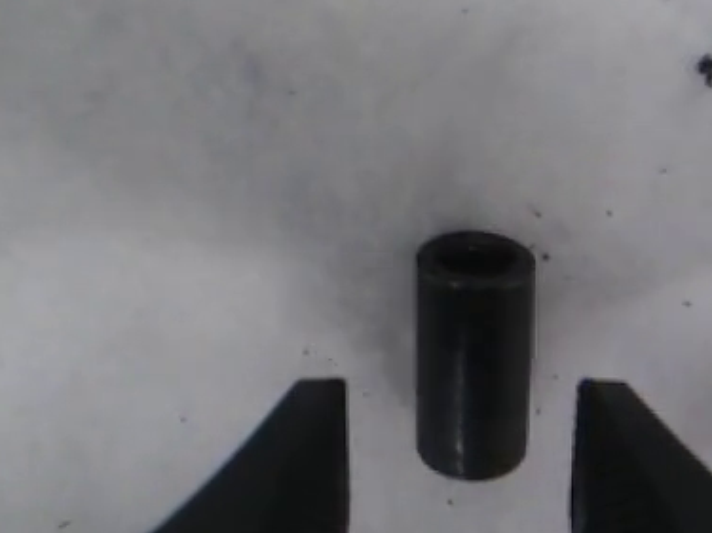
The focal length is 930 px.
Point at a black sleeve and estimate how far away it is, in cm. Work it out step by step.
Location: (477, 355)
Edge pixels: (475, 232), (475, 480)
Size in pixels = 480 − 232 = 248 px
True size ≈ 3.7 cm
Distance from the camera = focal length × true size / size in pixels = 930 × 3.7 / 248 = 13.9 cm
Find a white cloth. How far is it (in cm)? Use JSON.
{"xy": [133, 65], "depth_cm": 12.2}
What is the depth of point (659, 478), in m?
0.091
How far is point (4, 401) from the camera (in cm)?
13.4
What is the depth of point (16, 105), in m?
0.120
